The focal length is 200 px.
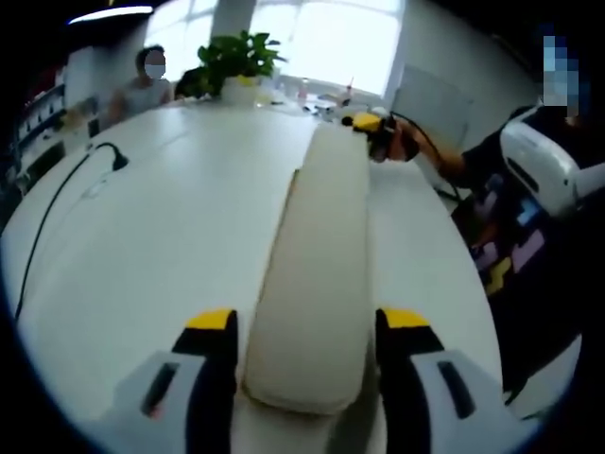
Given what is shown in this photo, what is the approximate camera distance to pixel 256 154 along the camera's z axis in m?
0.310

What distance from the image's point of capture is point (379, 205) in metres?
0.254

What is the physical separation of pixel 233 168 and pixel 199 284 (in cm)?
18.6

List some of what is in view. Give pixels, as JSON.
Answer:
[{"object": "long cream cutlery case", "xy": [317, 275]}]

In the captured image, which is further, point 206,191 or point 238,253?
point 206,191

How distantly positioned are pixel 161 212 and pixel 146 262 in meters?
0.069

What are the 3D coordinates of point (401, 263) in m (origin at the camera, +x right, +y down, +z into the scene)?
(0.094, 0.039, 0.181)

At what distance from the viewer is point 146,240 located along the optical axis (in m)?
0.142

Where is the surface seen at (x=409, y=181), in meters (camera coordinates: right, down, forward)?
(0.204, -0.088, 0.353)

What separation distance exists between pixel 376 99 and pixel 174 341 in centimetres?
249.3

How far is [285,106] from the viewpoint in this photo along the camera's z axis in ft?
2.529

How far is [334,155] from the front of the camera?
0.158 m

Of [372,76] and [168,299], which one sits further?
[372,76]

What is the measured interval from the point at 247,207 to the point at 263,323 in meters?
0.145

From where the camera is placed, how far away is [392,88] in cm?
170.6

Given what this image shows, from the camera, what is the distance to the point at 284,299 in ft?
0.294

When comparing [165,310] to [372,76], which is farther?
[372,76]

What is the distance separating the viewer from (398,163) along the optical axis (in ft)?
1.402
